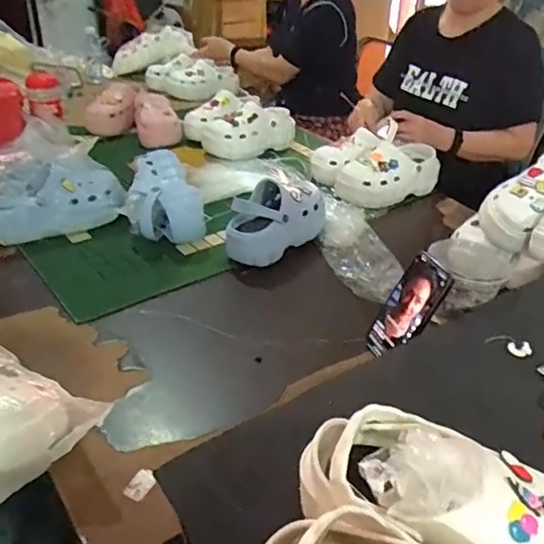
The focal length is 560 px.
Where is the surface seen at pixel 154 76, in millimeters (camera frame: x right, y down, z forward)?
(-380, -636, 1815)

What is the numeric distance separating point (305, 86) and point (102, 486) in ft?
5.519

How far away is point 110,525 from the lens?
22.94 inches

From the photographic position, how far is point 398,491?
38.6cm

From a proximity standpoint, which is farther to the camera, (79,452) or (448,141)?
(448,141)

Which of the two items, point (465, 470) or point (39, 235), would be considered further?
point (39, 235)

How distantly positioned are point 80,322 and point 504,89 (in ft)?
3.603

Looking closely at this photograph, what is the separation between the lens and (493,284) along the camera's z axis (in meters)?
0.771

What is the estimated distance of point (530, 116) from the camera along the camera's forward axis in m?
1.354

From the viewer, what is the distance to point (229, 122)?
136.6 cm

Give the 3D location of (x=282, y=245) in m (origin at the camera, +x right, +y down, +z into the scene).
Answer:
(0.018, -0.047, 0.998)

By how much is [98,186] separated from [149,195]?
123 mm

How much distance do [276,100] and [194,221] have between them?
3.752ft

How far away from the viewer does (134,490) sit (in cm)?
60.6

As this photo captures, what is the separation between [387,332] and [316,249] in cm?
29.2

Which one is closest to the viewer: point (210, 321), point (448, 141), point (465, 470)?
point (465, 470)

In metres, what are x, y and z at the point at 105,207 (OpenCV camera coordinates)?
(-0.319, -0.124, 1.073)

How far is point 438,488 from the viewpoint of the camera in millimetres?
374

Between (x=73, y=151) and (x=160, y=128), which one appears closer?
(x=73, y=151)

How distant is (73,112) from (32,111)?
25.9 centimetres

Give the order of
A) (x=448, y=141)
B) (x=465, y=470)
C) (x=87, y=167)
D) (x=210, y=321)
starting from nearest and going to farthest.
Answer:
(x=465, y=470), (x=210, y=321), (x=87, y=167), (x=448, y=141)

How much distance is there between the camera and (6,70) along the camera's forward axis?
1.701m

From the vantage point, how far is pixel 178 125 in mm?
1465
